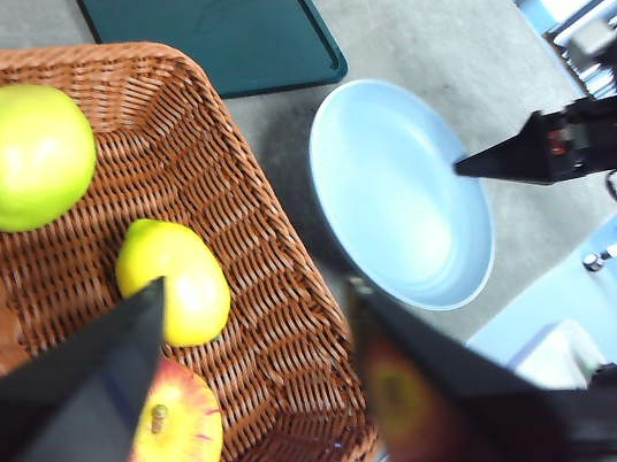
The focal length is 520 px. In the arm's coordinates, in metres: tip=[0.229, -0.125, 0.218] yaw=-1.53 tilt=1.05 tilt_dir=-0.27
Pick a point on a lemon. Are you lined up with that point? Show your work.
Lemon: pixel (176, 278)
Going straight down, the gripper lands at: (72, 447)
Error right in the picture ≈ 0.027 m
Error up in the picture ≈ 0.076 m
Picture right, in the arm's axes = (cos(yaw), sin(yaw)) = (cos(-1.53), sin(-1.53)) = (0.041, -0.999)
Picture up, in the arm's axes = (-sin(yaw), cos(yaw)) = (0.999, 0.041)
Move = error right × picture right + error up × picture up = 0.027 × (0.041, -0.999) + 0.076 × (0.999, 0.041) = (0.077, -0.024) m
New position = tip + move = (0.229, -0.125) + (0.077, -0.024) = (0.306, -0.149) m
Length of the move = √(0.077² + (-0.024)²) = 0.081 m
Lined up (within 0.02 m)? 0.081 ≥ 0.02, so no
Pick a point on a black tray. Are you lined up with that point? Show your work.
Black tray: pixel (203, 18)
Going straight down, the gripper lands at: (72, 447)
Error right in the picture ≈ 0.044 m
Error up in the picture ≈ 0.363 m
Picture right, in the arm's axes = (cos(yaw), sin(yaw)) = (cos(-1.53), sin(-1.53)) = (0.041, -0.999)
Picture up, in the arm's axes = (-sin(yaw), cos(yaw)) = (0.999, 0.041)
Move = error right × picture right + error up × picture up = 0.044 × (0.041, -0.999) + 0.363 × (0.999, 0.041) = (0.364, -0.029) m
New position = tip + move = (0.229, -0.125) + (0.364, -0.029) = (0.593, -0.154) m
Length of the move = √(0.364² + (-0.029)²) = 0.365 m
Lined up (within 0.02 m)? 0.365 ≥ 0.02, so no
